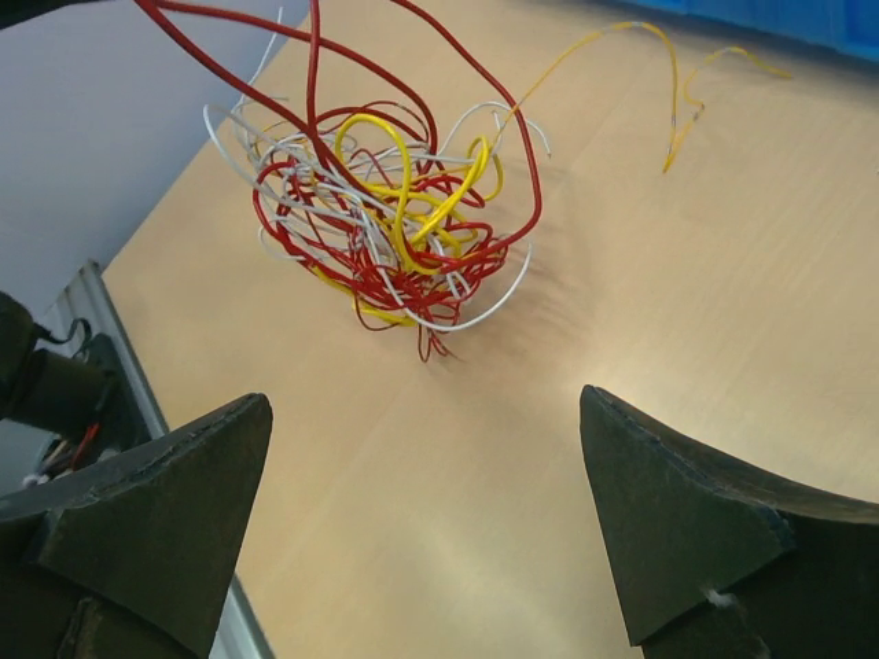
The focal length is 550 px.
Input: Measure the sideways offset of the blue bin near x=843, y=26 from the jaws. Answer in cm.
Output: 16.4 to the right
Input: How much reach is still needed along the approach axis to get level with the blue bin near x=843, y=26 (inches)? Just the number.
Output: 5.8
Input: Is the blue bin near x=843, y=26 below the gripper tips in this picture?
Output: no
